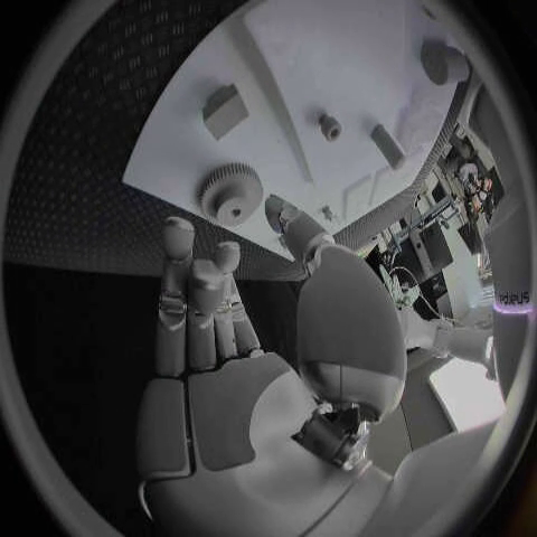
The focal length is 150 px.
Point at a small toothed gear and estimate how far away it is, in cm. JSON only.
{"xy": [232, 192], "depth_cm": 11.8}
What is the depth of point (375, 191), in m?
0.227
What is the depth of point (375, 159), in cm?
15.4
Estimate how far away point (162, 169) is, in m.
0.089
